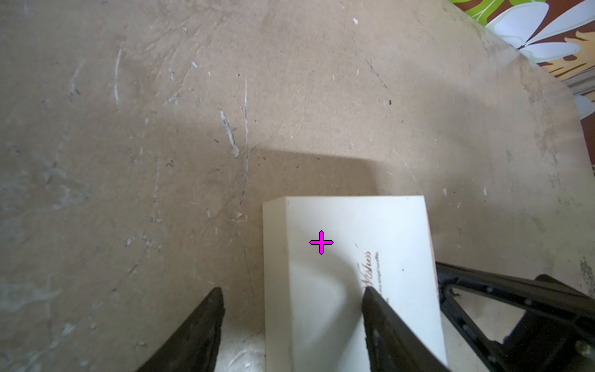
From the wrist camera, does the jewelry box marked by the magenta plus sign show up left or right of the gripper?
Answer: right
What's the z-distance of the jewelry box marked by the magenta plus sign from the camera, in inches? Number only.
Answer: 4
